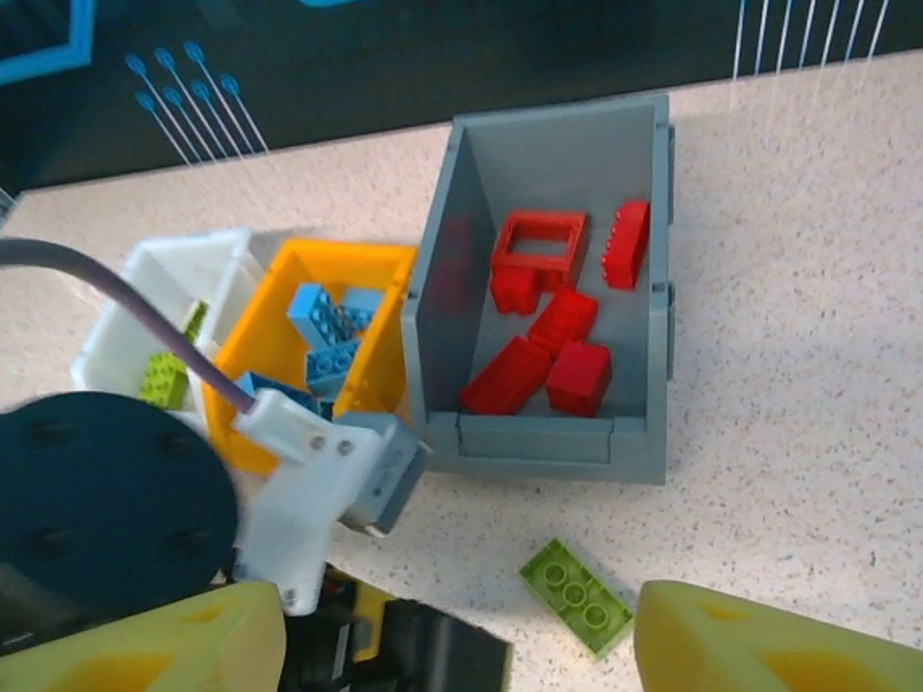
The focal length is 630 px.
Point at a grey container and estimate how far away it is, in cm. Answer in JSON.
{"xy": [598, 155], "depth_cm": 46.4}
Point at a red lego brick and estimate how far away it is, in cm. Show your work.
Pixel: (513, 378)
Opposite edges: (488, 363), (525, 399)
Size in pixels = √((525 − 488)² + (399 − 363)²) = 52 px
Physical size ≈ 3.7 cm
Depth = focal length × physical size / size in pixels = 630 × 3.7 / 52 = 44.8 cm
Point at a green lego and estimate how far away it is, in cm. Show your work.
Pixel: (559, 580)
Opposite edges: (535, 556), (619, 640)
Size in pixels = √((619 − 535)² + (640 − 556)²) = 119 px
Physical size ≈ 6.6 cm
Depth = focal length × physical size / size in pixels = 630 × 6.6 / 119 = 34.9 cm
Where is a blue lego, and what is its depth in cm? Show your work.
Pixel: (314, 316)
Opposite edges: (298, 288), (334, 346)
Size in pixels = √((334 − 298)² + (346 − 288)²) = 68 px
Physical size ≈ 5.2 cm
Depth = focal length × physical size / size in pixels = 630 × 5.2 / 68 = 48.2 cm
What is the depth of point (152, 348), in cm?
55.7
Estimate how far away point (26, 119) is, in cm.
74.1
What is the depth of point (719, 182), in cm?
52.2
